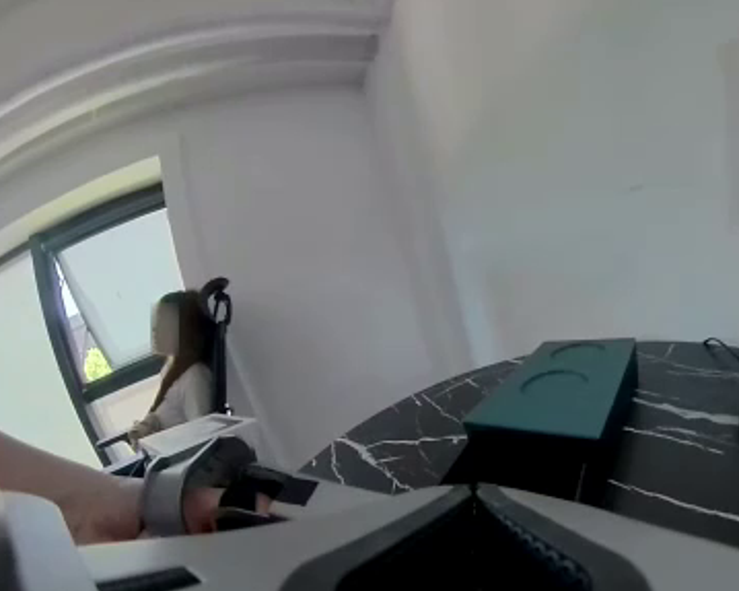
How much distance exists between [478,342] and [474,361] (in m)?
0.11

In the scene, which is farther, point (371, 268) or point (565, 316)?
point (371, 268)

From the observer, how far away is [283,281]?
1.52 metres

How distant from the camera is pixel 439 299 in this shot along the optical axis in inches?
52.49

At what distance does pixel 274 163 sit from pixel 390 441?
144.2 centimetres

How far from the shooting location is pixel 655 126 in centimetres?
34.3

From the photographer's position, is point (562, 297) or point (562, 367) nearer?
point (562, 367)

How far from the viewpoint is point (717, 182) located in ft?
0.86

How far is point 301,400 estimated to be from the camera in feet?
5.01

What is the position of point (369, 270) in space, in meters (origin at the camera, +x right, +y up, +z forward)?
(-0.002, 0.122, 1.588)

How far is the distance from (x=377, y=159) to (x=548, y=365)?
1.49 metres

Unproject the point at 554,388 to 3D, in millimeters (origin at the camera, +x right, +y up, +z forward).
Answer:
(199, -101, 287)

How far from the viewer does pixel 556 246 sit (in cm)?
63.2

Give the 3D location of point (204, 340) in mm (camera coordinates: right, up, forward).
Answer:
(-551, -135, 1051)

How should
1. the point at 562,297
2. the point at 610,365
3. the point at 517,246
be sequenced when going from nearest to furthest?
the point at 610,365
the point at 562,297
the point at 517,246

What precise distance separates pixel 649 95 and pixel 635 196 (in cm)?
18.2

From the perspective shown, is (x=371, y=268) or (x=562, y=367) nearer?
(x=562, y=367)

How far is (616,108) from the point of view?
405 mm

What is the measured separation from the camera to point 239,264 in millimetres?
1490

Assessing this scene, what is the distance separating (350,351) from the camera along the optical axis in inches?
61.73

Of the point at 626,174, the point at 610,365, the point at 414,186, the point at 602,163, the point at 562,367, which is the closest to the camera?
the point at 610,365

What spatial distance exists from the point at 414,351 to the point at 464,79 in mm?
1243

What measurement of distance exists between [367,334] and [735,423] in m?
1.48
